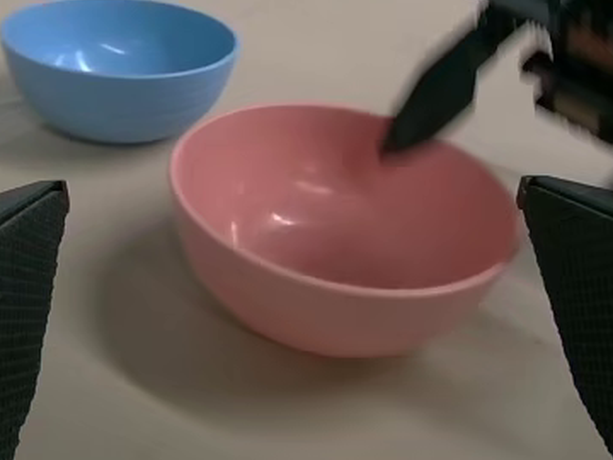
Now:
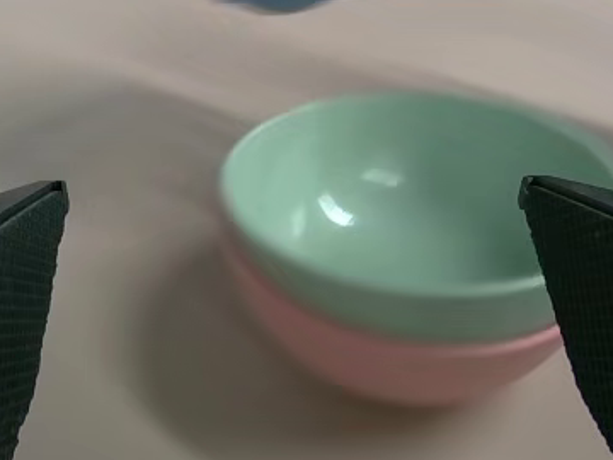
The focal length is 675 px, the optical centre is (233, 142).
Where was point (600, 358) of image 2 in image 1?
on the gripper
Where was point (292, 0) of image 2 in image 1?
moved
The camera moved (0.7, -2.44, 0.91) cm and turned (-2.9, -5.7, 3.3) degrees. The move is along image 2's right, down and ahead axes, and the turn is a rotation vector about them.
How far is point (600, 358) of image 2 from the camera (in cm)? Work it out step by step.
Same point in image 1: it moves with the camera, so can't triangulate
Depth by eye: about 8.1 cm
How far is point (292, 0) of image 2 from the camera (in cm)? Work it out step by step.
Same point in image 1: it moved, so can't triangulate
Depth by eye: about 28.3 cm
